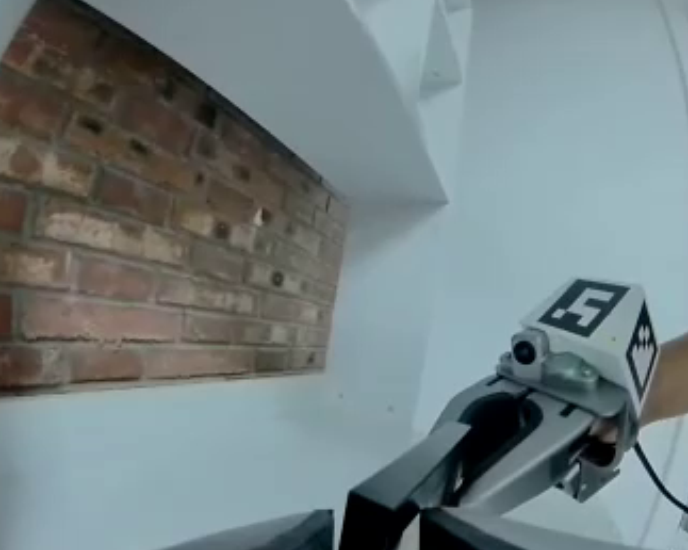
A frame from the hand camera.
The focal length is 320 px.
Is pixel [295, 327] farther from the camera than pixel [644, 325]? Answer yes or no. yes
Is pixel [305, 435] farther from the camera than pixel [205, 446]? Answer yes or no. yes
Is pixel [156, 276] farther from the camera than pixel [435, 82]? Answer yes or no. no
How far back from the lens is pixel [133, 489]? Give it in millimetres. 261
